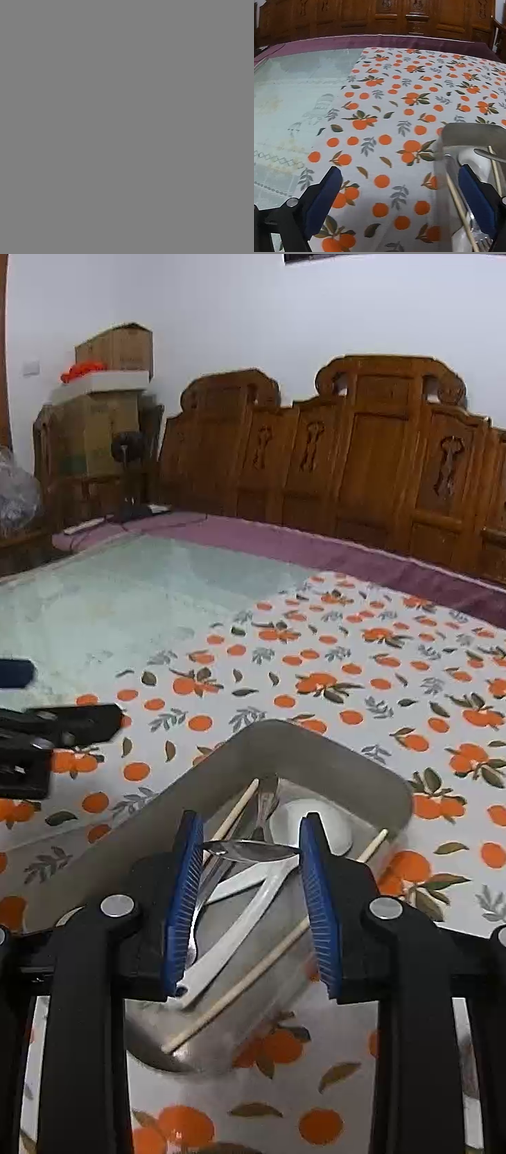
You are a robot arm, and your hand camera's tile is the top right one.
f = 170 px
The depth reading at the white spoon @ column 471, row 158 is 21.4 cm.
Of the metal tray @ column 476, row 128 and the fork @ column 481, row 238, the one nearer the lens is the fork.
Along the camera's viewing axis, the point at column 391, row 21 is 101.9 cm out.
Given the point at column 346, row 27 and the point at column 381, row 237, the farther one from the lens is the point at column 346, row 27.
